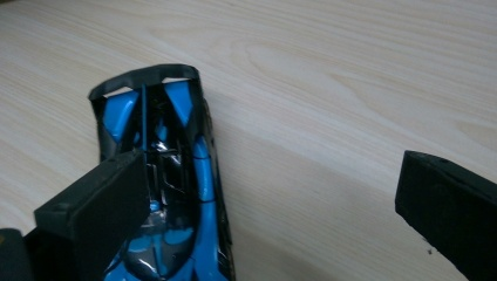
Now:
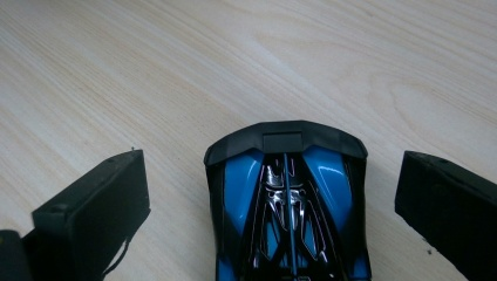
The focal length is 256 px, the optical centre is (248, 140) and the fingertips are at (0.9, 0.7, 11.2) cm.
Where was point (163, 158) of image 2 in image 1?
[75, 120]
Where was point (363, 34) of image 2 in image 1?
[227, 18]
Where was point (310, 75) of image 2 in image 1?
[188, 49]
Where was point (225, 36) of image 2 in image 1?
[126, 34]
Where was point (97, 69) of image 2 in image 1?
[25, 70]
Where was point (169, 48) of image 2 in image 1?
[83, 48]
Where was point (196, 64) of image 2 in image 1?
[103, 55]
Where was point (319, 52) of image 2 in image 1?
[195, 34]
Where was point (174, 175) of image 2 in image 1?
[84, 130]
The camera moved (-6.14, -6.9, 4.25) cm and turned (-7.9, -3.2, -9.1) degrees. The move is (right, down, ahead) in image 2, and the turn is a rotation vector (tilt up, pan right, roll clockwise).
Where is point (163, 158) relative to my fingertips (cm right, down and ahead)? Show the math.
Same point in image 1: (75, 120)
Lens distortion: small
With the camera's turn undone = (75, 120) rotated by (7.9, 3.2, 9.1) degrees = (99, 59)
Shift in y = 59 - 158 = -99 px
Pixels from centre = 59 - 140 = -81 px
Depth = (focal length * move down - pixels from centre * move ahead) / shift = (256 * (-6.9) - (-81) * 4.25) / (-99) = (-1766.4 - (-344.25)) / (-99) = -1422.15 / (-99) = 14.4 cm
Right of the camera = (x - centre x) * depth / focal length = (163 - 248) * 14.4 / 256 = -4.8 cm
Down from the camera = (y - centre y) * depth / focal length = (158 - 140) * 14.4 / 256 = 1.0 cm
Offset = (right, down, depth) - fingertips = (-4.8, 1.0, 14.4) - (0.9, 0.7, 11.2) = (-5.7, 0.3, 3.2) cm
Would the fingertips close on that exact spot? no
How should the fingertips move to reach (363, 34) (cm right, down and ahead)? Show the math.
Same point in image 1: (227, 18)
Lens distortion: small
With the camera's turn undone = (227, 18) rotated by (7.9, 3.2, 9.1) degrees = (264, -29)
Shift in x = 264 - 363 = -99 px
Pixels from centre = 264 - 248 = 16 px
Depth = (focal length * move right - pixels from centre * move ahead) / shift = (256 * (-6.14) - 16 * 4.25) / (-99) = (-1571.84 - 68) / (-99) = -1639.84 / (-99) = 16.6 cm
Right of the camera = (x - centre x) * depth / focal length = (363 - 248) * 16.6 / 256 = 7.5 cm
Down from the camera = (y - centre y) * depth / focal length = (34 - 140) * 16.6 / 256 = -6.9 cm
Offset = (right, down, depth) - fingertips = (7.5, -6.9, 16.6) - (0.9, 0.7, 11.2) = (6.6, -7.6, 5.4) cm
Would the fingertips close on that exact spot? no
